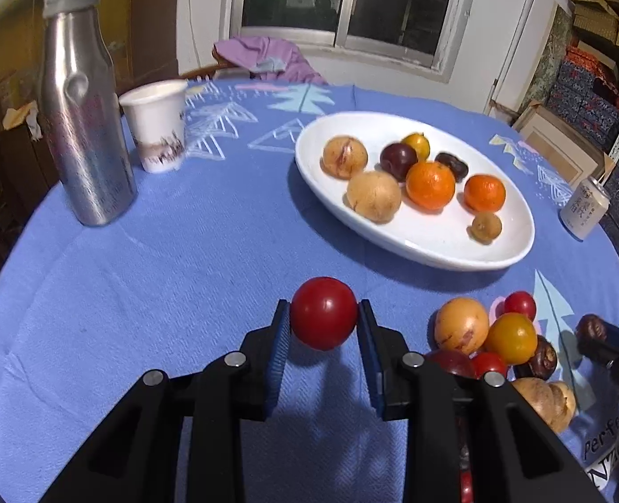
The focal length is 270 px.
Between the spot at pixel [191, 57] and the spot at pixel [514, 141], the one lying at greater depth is the spot at pixel [191, 57].
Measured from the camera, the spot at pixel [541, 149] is 94.9 centimetres away.
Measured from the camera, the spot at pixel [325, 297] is 11.4 centimetres away.
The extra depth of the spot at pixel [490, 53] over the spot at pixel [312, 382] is 76.5 centimetres.
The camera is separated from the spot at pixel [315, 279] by 12.3 centimetres.
